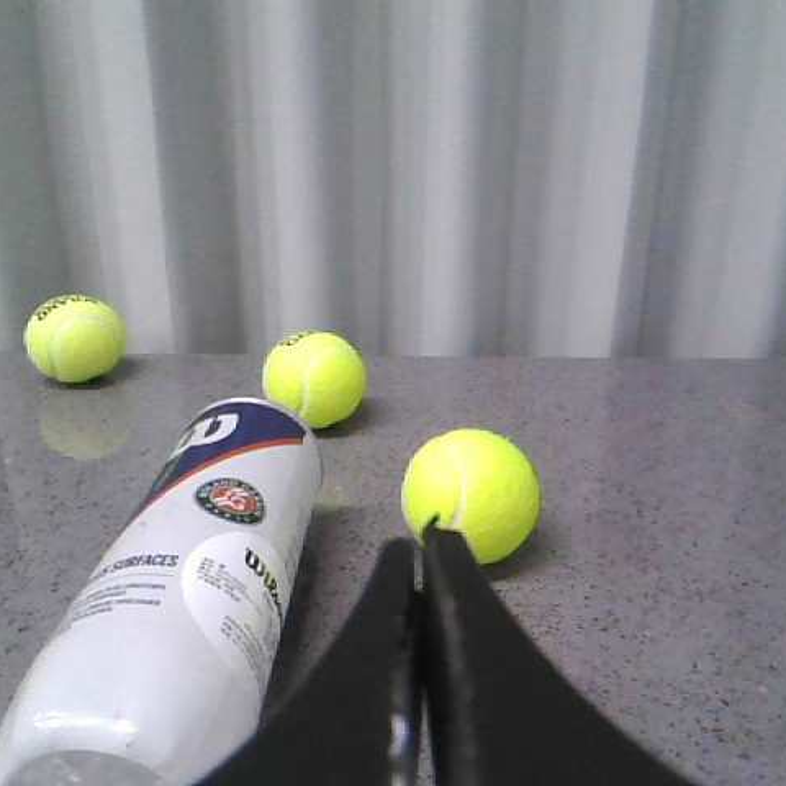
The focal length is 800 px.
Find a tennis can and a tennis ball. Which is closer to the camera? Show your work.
Tennis can: pixel (171, 614), depth ≈ 25.0 cm
Tennis ball: pixel (472, 493), depth ≈ 36.8 cm
Comparison: 25.0 < 36.8
Closer: tennis can
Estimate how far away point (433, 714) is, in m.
0.10
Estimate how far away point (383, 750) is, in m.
0.07
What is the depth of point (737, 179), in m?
0.66
